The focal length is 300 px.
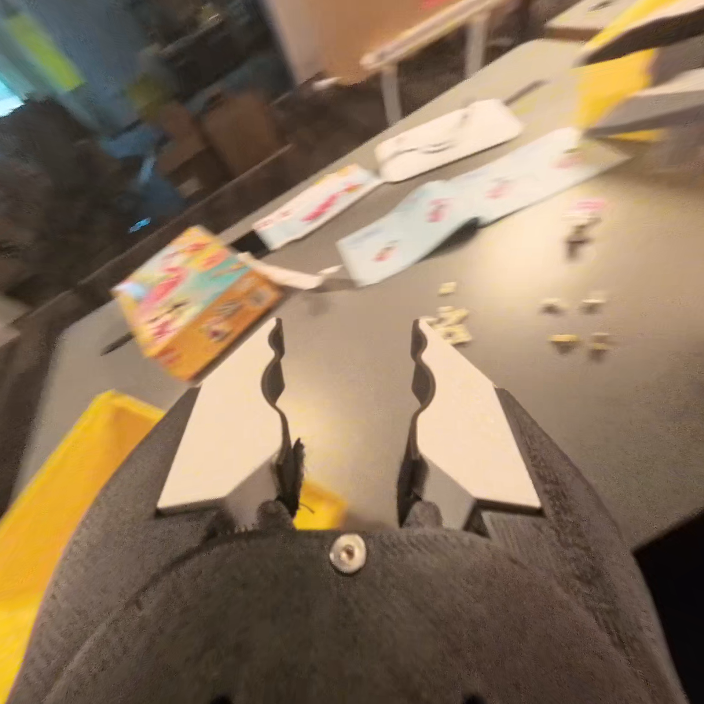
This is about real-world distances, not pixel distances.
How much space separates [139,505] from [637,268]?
44.2 centimetres

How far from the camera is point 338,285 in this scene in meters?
0.450

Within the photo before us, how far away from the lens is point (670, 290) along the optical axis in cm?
28.9

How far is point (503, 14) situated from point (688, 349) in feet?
11.370

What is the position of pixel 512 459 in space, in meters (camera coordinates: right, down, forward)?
(0.038, 0.026, 0.071)

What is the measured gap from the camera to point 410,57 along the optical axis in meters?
2.567

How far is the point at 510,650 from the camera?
40 millimetres

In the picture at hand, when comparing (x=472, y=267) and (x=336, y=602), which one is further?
(x=472, y=267)

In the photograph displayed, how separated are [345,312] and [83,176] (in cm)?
402.6

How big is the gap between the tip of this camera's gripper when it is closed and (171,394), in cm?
41.2

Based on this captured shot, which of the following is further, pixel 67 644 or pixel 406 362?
pixel 406 362

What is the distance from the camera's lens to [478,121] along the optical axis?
0.540 metres

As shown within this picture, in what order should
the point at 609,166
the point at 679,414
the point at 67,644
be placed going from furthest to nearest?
the point at 609,166 > the point at 679,414 > the point at 67,644

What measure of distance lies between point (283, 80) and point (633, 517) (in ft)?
14.753

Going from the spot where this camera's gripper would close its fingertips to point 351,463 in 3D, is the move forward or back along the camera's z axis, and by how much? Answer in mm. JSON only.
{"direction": "forward", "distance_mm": 155}

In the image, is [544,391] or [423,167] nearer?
[544,391]

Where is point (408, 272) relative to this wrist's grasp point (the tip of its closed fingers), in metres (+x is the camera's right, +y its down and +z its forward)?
(0.080, -0.097, 0.264)

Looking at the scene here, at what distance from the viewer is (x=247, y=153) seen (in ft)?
8.087

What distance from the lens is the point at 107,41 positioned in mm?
3056

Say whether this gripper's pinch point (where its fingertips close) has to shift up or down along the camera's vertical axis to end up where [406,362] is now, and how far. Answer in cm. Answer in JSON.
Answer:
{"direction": "down", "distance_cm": 2.7}

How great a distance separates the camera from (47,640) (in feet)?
0.144

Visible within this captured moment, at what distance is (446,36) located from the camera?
8.155 feet

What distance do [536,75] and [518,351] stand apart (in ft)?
1.998

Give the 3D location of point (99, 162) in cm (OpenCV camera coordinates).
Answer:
(-277.3, -208.3, 324.9)

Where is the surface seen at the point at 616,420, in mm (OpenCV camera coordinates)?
(225, 58, 251)

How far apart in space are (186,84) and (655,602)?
189.18 inches

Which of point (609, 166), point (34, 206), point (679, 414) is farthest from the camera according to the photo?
point (34, 206)
